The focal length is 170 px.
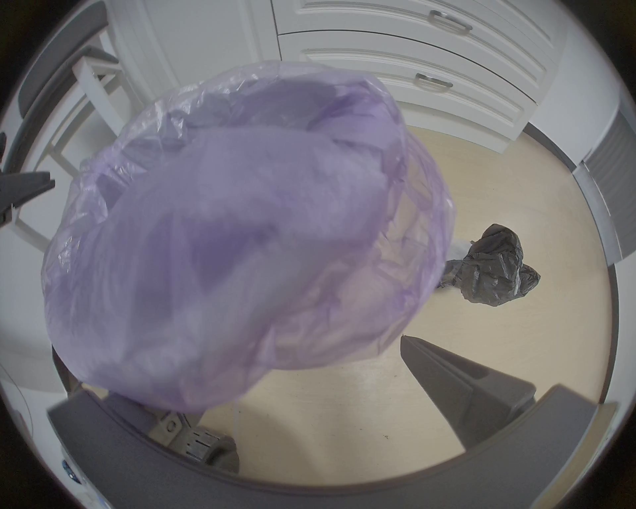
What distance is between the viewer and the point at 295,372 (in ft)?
0.746

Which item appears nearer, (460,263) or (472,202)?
(460,263)

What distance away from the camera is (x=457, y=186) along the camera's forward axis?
334 millimetres

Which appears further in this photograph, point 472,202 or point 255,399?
point 472,202

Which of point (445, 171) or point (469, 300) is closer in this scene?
point (469, 300)

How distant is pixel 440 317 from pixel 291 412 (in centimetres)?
28.4

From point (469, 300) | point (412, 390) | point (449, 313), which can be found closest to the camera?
point (469, 300)

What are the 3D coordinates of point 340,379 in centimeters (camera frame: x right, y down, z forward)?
(3.5, 18.6, 22.3)

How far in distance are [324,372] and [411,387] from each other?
14.3 cm

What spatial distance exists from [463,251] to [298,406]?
0.331 metres

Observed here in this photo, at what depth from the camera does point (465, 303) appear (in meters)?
0.247

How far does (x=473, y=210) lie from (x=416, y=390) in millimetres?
392

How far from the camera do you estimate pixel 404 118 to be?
1.335 feet

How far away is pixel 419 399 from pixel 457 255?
0.766ft

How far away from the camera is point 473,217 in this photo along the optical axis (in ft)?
0.994

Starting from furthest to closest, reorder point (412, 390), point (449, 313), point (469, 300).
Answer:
1. point (449, 313)
2. point (412, 390)
3. point (469, 300)

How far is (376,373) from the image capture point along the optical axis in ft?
0.731

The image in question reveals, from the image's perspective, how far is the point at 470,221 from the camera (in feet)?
0.982

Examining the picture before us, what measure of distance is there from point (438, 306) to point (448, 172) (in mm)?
343

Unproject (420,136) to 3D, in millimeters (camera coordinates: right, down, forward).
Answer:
(312, -359, 407)

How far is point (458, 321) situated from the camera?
0.238 m

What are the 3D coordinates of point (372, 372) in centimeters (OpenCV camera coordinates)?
(8.4, 17.9, 22.3)

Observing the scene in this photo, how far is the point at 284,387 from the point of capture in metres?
0.218
